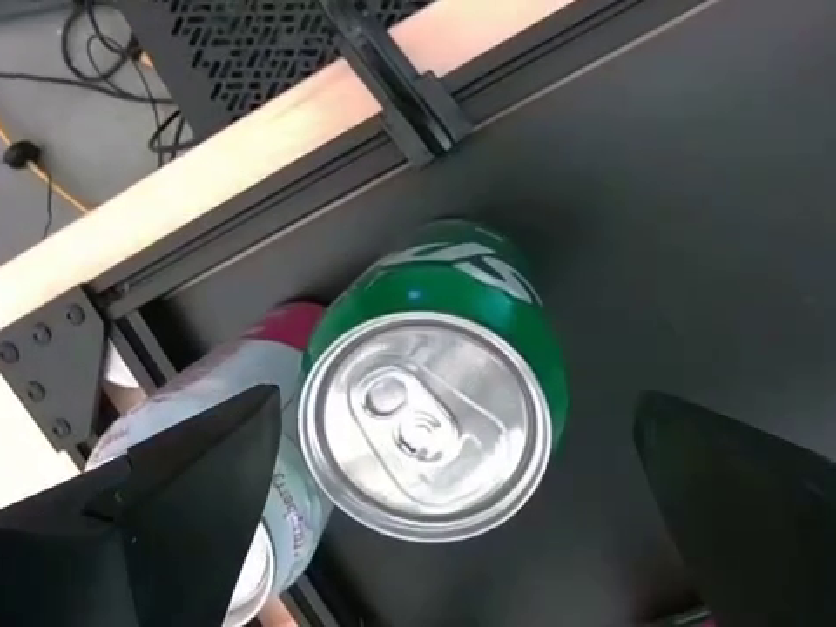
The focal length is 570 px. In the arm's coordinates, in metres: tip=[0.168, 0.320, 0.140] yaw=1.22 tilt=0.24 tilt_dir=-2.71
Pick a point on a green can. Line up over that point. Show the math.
Green can: at (427, 418)
Where the gripper would land: (466, 404)
Error right in the picture: about -0.008 m
Error up in the picture: about -0.004 m
Picture right, in the arm's axes = (cos(yaw), sin(yaw)) = (cos(1.22), sin(1.22)) = (0.344, 0.939)
Picture up, in the arm's axes = (-sin(yaw), cos(yaw)) = (-0.939, 0.344)
Move = error right * picture right + error up * picture up = -0.008 * (0.344, 0.939) + (-0.004) * (-0.939, 0.344) = (0.001, -0.009) m
New position = tip + move = (0.168, 0.320) + (0.001, -0.009) = (0.169, 0.311) m
Distance to move = sqrt(0.001^2 + (-0.009)^2) = 0.009 m
Lined up already (within 0.02 m)? 0.009 < 0.02, so yes
